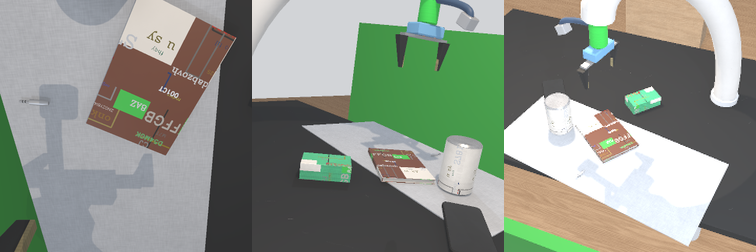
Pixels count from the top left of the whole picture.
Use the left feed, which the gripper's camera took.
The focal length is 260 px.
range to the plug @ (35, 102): 34.9 cm
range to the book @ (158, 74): 31.9 cm
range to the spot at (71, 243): 47.6 cm
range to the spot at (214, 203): 42.0 cm
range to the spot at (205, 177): 39.6 cm
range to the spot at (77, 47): 32.2 cm
